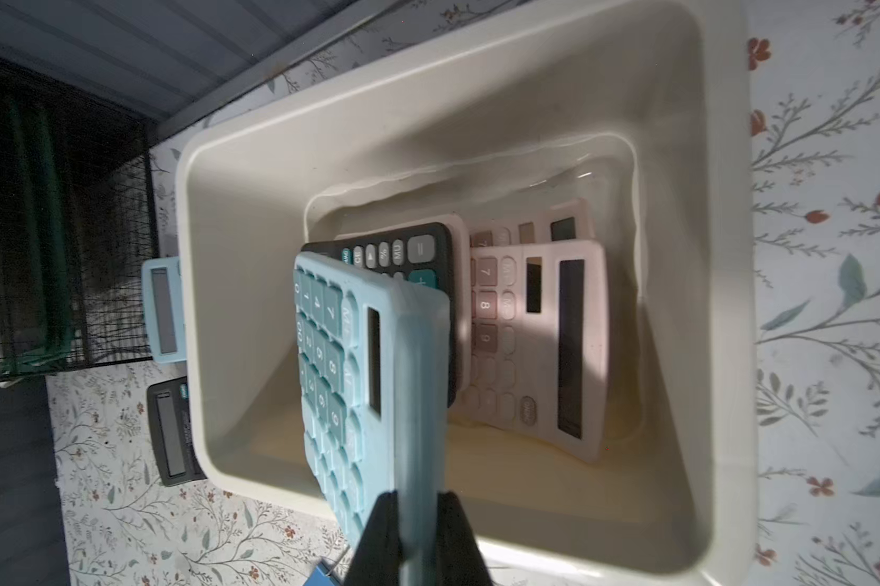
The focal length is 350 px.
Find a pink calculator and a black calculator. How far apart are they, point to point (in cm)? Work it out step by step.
Pink calculator: at (539, 287), depth ≈ 21.9 cm
Black calculator: at (409, 254), depth ≈ 24.7 cm
Gap in the image plane ≈ 8.4 cm
Depth gap = 24.7 − 21.9 = 2.8 cm
Total distance = √(gap in the image plane² + depth gap²) = √(8.4² + 2.8²) = 8.9 cm
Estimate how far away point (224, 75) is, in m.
0.424
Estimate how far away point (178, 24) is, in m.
0.351
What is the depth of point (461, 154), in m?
0.246
